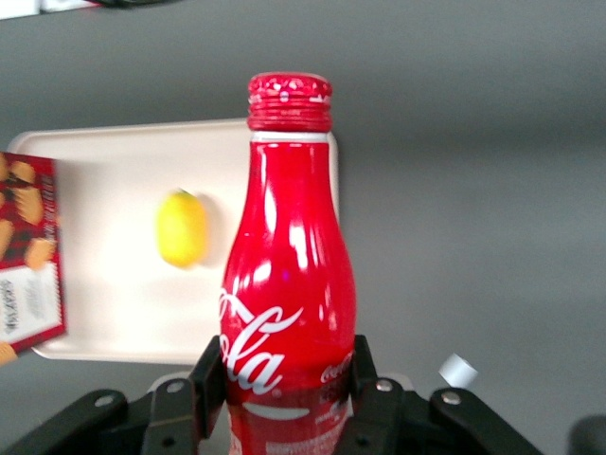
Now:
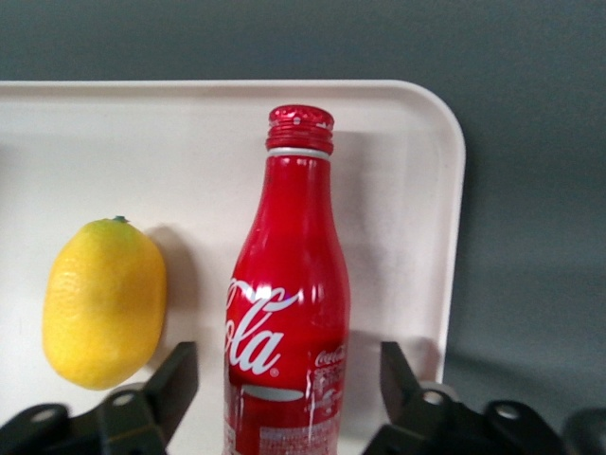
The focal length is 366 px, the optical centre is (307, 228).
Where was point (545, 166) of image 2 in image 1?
[375, 152]
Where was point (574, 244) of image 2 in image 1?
[389, 185]
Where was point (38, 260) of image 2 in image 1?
[125, 226]
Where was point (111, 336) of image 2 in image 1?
[190, 247]
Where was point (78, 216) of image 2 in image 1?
[146, 199]
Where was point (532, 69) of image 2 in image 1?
[366, 109]
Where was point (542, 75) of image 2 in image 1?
[370, 111]
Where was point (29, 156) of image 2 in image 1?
[111, 169]
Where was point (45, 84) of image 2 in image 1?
[118, 128]
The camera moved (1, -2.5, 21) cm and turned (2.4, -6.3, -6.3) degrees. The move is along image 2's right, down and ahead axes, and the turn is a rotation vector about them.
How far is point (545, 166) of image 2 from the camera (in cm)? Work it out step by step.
In image 1: (375, 152)
Lens distortion: small
With the camera's turn undone = (375, 152) rotated by (-2.4, 6.3, 6.3) degrees = (424, 176)
Shift in x = 424 - 545 = -121 px
Pixels from centre = 424 - 307 = 117 px
Depth = (focal length * move right - pixels from centre * move ahead) / shift = (366 * 1 - 117 * 21) / (-121) = (366 - 2457) / (-121) = -2091 / (-121) = 17.3 cm
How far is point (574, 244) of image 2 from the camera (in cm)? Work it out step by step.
In image 1: (389, 185)
Lens distortion: small
With the camera's turn undone = (389, 185) rotated by (-2.4, 6.3, 6.3) degrees = (436, 211)
Shift in x = 436 - 574 = -138 px
Pixels from centre = 436 - 307 = 129 px
Depth = (focal length * move right - pixels from centre * move ahead) / shift = (366 * 1 - 129 * 21) / (-138) = (366 - 2709) / (-138) = -2343 / (-138) = 17.0 cm
